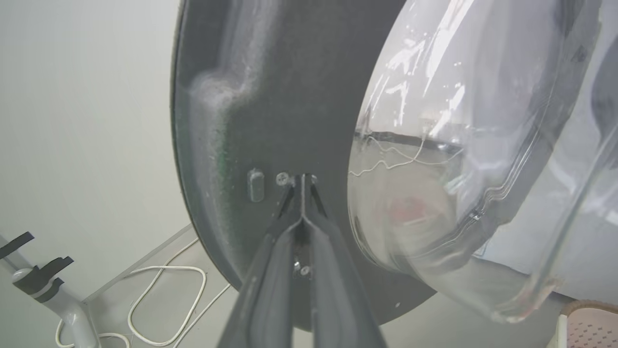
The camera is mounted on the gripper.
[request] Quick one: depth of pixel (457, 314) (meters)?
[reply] 0.530 metres
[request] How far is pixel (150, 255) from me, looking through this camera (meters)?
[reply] 0.912 metres
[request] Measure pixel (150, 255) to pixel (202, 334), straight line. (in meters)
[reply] 0.418 metres
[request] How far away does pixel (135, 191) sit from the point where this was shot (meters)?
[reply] 0.792 metres
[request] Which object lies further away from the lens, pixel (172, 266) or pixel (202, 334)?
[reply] pixel (172, 266)
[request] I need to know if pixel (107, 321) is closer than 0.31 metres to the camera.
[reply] no
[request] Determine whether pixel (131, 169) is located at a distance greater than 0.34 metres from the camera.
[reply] yes
